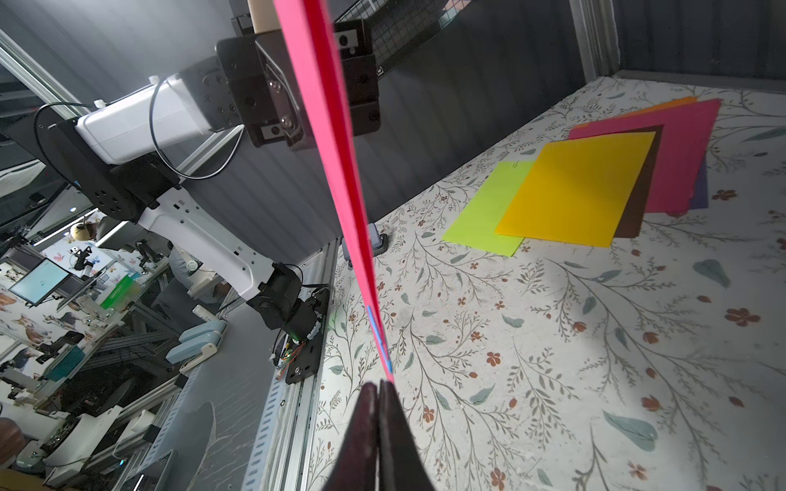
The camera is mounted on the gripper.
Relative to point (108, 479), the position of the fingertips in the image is higher.
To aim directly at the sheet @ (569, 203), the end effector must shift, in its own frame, down.
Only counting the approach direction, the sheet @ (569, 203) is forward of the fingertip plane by 32 cm.
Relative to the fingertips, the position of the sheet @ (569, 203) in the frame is higher.
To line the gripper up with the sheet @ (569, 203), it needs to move 27 cm to the right.
